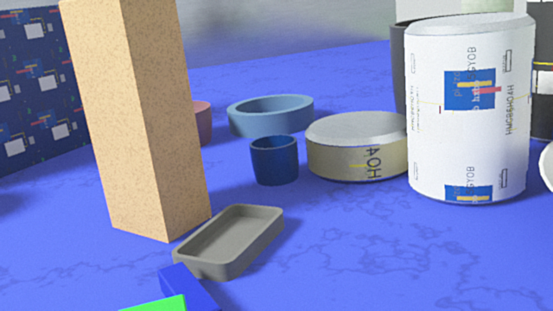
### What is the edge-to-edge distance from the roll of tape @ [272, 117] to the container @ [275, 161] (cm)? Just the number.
9.6

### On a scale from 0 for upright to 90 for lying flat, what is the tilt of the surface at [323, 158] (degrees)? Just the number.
0

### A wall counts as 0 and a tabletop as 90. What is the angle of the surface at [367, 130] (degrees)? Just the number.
90

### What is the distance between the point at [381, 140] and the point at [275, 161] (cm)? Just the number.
7.8

